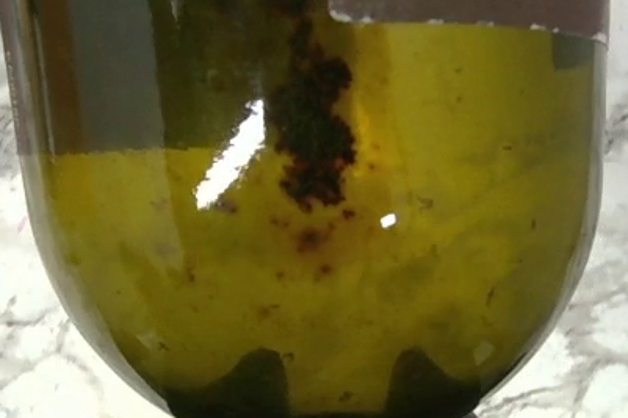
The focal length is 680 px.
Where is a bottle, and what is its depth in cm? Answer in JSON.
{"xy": [306, 77], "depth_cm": 7.2}
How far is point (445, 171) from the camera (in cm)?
7.8
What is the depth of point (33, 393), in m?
0.302
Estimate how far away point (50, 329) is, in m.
0.295
